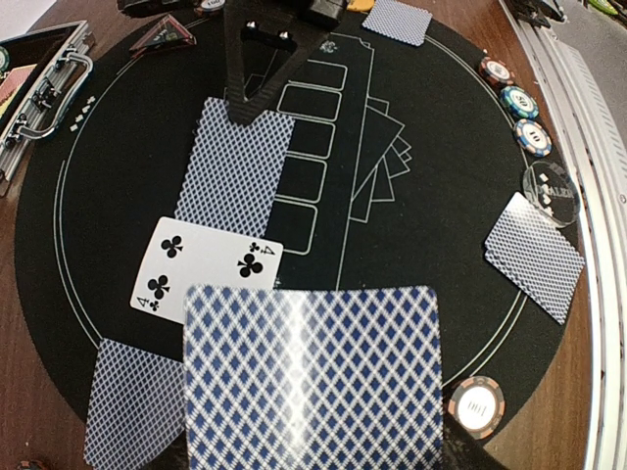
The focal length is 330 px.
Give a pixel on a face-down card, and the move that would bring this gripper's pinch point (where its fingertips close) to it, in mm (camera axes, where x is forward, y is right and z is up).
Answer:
(236,166), offset (109, -56, 103)

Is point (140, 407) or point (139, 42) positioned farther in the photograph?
point (139, 42)

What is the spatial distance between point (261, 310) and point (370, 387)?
0.030m

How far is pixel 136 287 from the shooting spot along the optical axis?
0.182 m

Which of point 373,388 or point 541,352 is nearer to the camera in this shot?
point 373,388

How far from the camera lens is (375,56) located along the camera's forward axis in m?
0.266

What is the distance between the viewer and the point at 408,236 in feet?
0.680

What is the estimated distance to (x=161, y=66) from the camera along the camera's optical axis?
0.811 feet

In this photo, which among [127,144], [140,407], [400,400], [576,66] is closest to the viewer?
[400,400]

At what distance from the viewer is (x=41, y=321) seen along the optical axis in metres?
0.166

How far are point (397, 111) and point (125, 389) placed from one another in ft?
0.897

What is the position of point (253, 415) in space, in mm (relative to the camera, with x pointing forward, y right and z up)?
(62, -15, -36)

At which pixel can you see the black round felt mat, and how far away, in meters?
[441, 176], 0.225 meters

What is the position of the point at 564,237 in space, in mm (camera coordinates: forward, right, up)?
(217, 196, 6)

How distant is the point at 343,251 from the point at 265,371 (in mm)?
139

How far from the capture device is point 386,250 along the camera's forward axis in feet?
0.666

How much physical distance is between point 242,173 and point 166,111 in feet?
0.327

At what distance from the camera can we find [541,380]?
180 mm

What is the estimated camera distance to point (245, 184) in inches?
8.00
